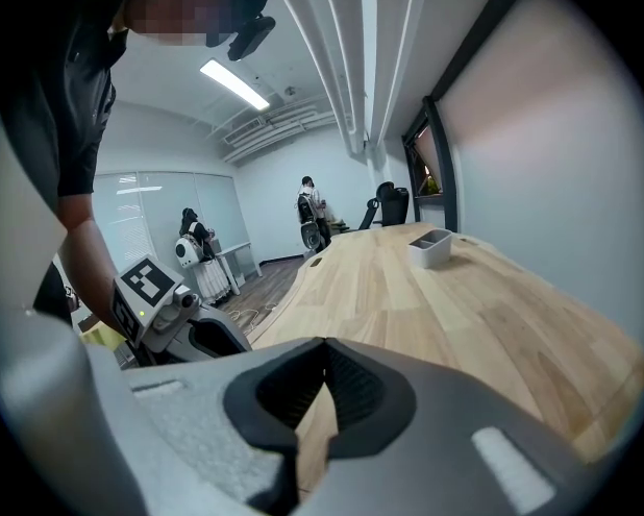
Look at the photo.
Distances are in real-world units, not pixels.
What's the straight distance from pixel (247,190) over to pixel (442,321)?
I'd say 407 cm.

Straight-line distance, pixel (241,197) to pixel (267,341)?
Best guess: 398 cm.

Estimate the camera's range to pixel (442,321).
That's 22 cm.

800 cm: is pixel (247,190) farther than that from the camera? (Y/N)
N.

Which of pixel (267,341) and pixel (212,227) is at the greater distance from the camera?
Pixel (212,227) is further.

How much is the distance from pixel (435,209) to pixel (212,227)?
Around 357 cm, point to point.

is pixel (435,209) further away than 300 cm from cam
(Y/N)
N.

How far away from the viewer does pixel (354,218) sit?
I'd estimate 312 cm.

